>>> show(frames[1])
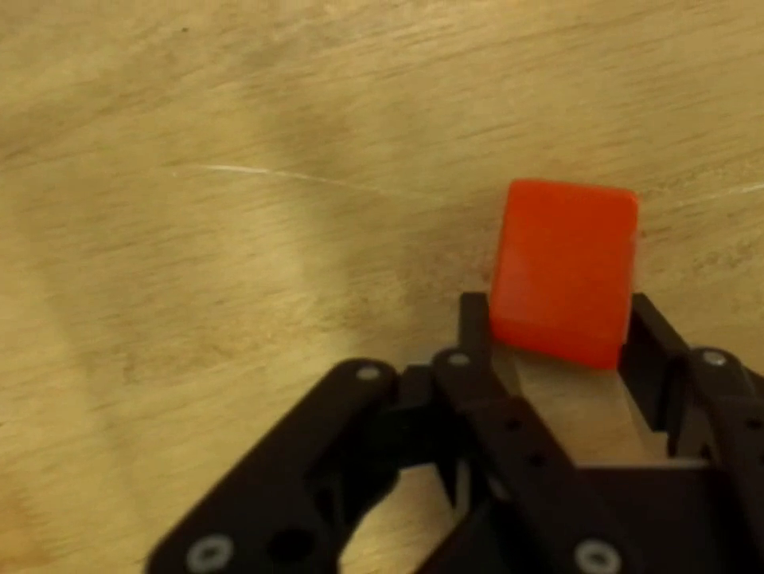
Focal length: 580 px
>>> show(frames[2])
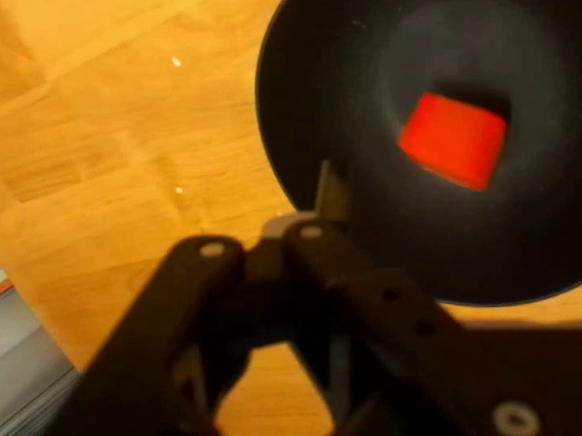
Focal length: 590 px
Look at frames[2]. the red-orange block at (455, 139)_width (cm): 4.3
